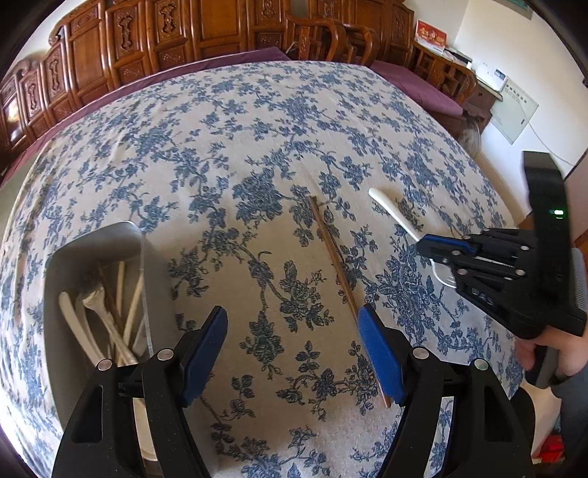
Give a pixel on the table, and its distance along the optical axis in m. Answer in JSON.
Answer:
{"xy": [256, 128], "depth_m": 0.280}

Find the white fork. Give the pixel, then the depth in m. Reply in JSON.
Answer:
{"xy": [389, 209], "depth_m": 0.230}

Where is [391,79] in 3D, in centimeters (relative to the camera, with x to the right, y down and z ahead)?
(40.9, -67.7, 71.7)

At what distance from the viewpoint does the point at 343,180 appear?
0.819 feet

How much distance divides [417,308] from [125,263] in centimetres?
27.9

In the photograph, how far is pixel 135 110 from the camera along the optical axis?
325 mm

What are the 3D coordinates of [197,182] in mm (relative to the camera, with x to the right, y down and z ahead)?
(-107, -64, 231)

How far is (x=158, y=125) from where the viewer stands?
0.290 m

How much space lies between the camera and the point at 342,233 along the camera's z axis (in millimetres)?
213

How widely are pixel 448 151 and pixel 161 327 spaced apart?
1.571 feet

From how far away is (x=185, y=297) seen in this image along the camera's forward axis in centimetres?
17.0

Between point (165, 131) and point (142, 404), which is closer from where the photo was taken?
point (142, 404)

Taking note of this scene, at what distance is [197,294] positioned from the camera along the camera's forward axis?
17.2 cm

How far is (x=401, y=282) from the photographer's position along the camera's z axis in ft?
0.636

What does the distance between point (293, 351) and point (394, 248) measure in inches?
5.41

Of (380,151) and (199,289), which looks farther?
(380,151)

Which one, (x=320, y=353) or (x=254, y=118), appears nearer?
(x=320, y=353)

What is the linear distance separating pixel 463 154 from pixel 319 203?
0.356m

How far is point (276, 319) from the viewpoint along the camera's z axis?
0.551 feet
